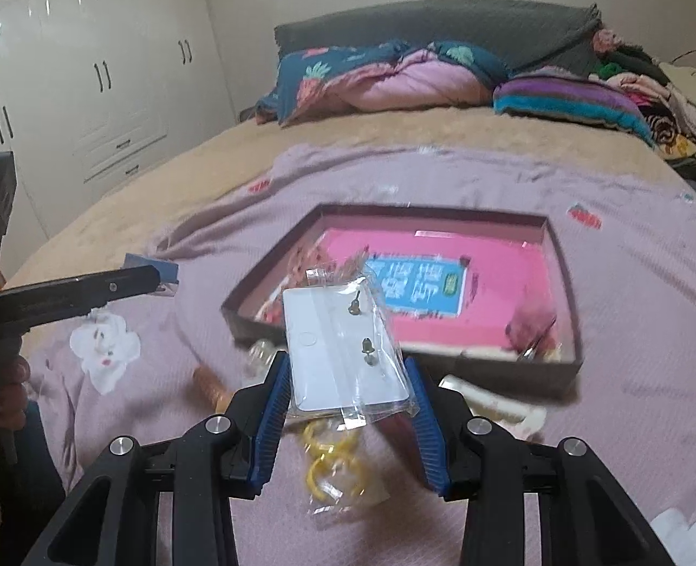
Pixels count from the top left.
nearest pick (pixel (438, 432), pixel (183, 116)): pixel (438, 432)
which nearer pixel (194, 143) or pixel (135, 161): pixel (135, 161)
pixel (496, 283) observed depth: 0.32 m
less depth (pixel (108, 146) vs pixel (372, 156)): pixel (372, 156)
